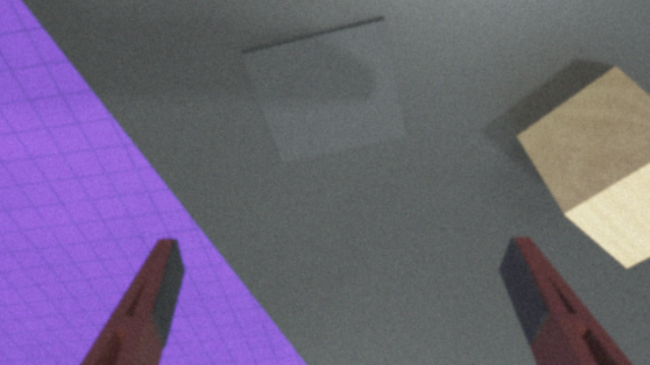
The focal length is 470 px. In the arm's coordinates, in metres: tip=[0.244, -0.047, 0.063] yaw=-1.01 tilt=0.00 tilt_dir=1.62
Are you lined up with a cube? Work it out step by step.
Cube: pixel (628, 169)
Spot straight below the gripper: (331, 97)
Gap right in the picture ≈ 0.100 m
Gap up in the picture ≈ -0.003 m
Picture right, in the arm's axes = (cos(yaw), sin(yaw)) = (cos(-1.01), sin(-1.01)) = (0.532, -0.847)
Picture up, in the arm's axes = (-sin(yaw), cos(yaw)) = (0.847, 0.532)
Move = gap right * picture right + gap up * picture up = 0.100 * (0.532, -0.847) + (-0.003) * (0.847, 0.532) = (0.051, -0.086) m
Target = tip + move = (0.244, -0.047) + (0.051, -0.086) = (0.295, -0.133) m
Distance to move = sqrt(0.051^2 + (-0.086)^2) = 0.100 m
Lined up (within 0.02 m)? 0.100 >= 0.02, so no
